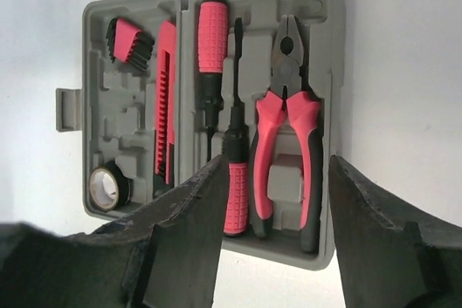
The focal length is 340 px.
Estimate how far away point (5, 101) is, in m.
0.426
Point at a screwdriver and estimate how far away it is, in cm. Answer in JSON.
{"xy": [212, 24], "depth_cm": 25.6}
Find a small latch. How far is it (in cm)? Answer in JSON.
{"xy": [68, 99], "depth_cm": 32.0}
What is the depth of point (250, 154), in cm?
24.6
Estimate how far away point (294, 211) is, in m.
0.247
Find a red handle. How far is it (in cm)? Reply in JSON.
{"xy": [237, 203], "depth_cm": 25.2}
